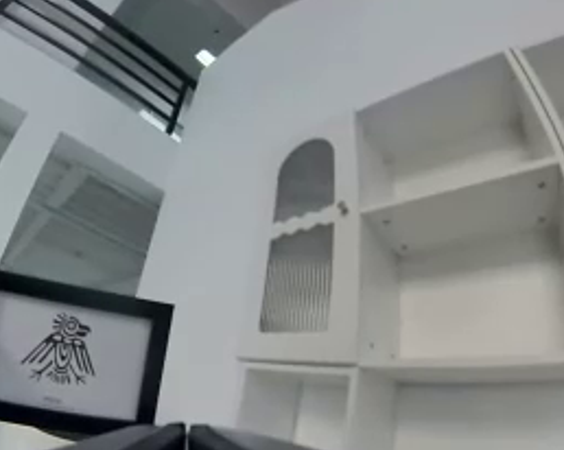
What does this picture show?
It shows an upward view of an indoor space with a white shelving unit, a black-framed bird drawing and a black railing higher up.

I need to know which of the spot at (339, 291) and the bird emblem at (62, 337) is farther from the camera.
The spot at (339, 291).

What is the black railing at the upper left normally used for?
It is normally used to keep people from falling off the edge of a raised level.

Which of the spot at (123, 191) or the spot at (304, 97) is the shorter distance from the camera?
The spot at (304, 97).

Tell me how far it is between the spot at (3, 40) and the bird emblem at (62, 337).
2233 mm.

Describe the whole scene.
A white shelving unit with open compartments and a small arched door with ribbed panels stands against a white wall. At the lower left is a black frame holding a black line drawing of a bird on a white background. Above it are openings in the wall and a black railing on an upper level, and the dark tips of a gripper show at the bottom edge.

